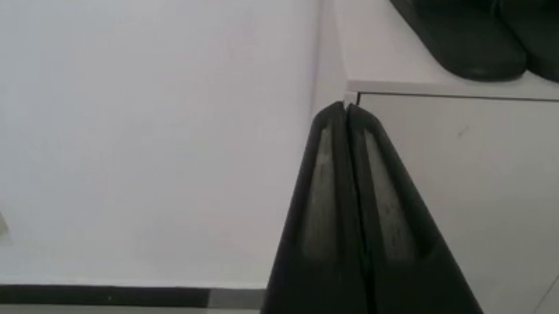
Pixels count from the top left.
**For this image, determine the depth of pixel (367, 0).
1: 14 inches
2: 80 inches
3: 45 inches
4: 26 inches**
1

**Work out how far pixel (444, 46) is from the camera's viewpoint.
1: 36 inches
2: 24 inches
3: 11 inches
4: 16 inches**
3

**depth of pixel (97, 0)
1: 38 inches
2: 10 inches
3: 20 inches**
3

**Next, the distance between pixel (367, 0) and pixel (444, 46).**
4 inches

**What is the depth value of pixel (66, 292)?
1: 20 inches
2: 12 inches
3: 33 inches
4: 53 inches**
3

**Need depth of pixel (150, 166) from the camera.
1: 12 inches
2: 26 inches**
2

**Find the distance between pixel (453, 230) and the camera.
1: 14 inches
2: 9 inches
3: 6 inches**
1

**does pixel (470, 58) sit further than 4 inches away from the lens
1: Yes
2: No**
1

